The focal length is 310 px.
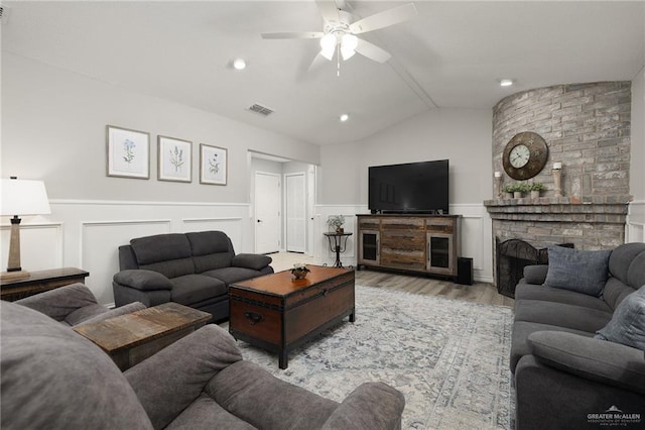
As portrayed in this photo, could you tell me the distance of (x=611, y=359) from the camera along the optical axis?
1.25 meters

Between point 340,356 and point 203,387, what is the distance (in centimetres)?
142

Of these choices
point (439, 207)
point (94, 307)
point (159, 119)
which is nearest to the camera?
point (94, 307)

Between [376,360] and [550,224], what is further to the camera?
[550,224]

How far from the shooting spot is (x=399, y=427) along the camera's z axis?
0.98 m

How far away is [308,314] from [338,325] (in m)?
0.68

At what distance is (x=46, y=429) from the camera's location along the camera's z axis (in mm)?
507

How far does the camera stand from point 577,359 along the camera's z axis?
50.8 inches

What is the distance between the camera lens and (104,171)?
3287 millimetres

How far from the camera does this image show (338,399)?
191 cm

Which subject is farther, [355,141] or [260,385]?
[355,141]

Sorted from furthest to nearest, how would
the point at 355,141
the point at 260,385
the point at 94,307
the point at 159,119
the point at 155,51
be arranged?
the point at 355,141, the point at 159,119, the point at 155,51, the point at 94,307, the point at 260,385

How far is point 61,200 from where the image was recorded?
9.74 feet

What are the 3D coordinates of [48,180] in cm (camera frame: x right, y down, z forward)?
(-255, -32, 289)

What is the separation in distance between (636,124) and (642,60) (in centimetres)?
63

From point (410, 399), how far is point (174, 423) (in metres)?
1.42

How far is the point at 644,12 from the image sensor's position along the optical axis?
2393 mm

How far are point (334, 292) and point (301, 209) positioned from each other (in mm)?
5305

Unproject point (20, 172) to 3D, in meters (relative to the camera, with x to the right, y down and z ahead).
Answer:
(-2.64, -0.38, 2.72)

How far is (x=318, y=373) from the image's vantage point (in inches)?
86.7

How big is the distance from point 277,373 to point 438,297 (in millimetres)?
2656

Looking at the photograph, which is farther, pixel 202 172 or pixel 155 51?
pixel 202 172

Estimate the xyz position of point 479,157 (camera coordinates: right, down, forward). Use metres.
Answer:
(2.57, -0.94, 5.10)
